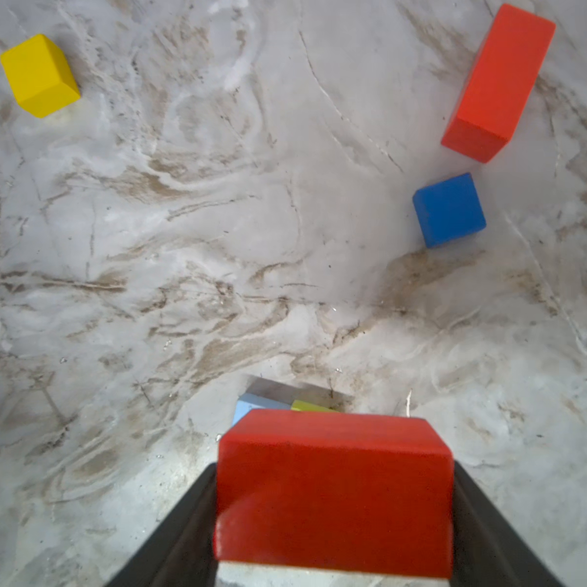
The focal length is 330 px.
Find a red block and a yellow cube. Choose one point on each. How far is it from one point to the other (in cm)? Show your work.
Red block: at (335, 487), depth ≈ 8.1 cm
Yellow cube: at (44, 88), depth ≈ 18.9 cm
Gap across the image ≈ 22.7 cm
Depth gap = 18.9 − 8.1 = 10.8 cm
Total distance = √(gap across the image² + depth gap²) = √(22.7² + 10.8²) = 25.1 cm
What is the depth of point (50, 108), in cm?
20.0
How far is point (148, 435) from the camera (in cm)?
19.4
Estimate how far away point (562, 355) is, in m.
0.18
